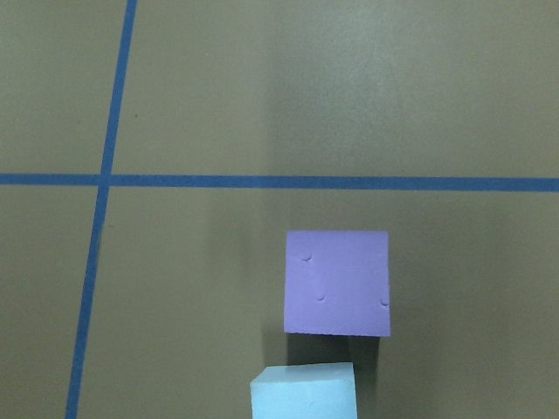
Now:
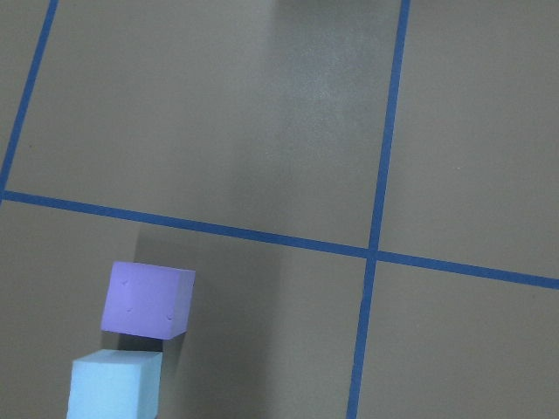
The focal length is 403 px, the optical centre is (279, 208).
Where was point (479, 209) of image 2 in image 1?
out of view
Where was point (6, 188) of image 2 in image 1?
[113, 172]
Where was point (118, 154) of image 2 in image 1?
[247, 108]
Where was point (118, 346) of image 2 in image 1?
[287, 362]
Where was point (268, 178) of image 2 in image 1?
[458, 105]
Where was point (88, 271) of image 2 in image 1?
[231, 262]
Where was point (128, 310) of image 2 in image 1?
[320, 298]
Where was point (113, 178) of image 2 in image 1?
[245, 138]
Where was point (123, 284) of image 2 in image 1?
[305, 261]
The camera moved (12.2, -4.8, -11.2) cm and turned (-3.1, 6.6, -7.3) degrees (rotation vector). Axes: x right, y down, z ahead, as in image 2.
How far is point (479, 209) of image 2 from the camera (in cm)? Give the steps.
Match in image 1: out of view, so can't triangulate
Depth by eye ≈ 41.7 cm
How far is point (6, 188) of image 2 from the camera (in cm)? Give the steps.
Match in image 1: (113, 172)
Lens distortion: small
Without the rotation = (113, 172) rotated by (3.1, -6.6, 7.3) degrees = (62, 122)
Parallax in y = 122 − 188 = -66 px
Pixels from centre = 122 − 208 = -86 px
Depth = (focal length × move down − pixels from centre × move ahead) / parallax = (403 × (-4.8) − (-86) × (-11.2)) / (-66) = (-1934.4 − 963.2) / (-66) = -2897.6 / (-66) = 43.9 cm
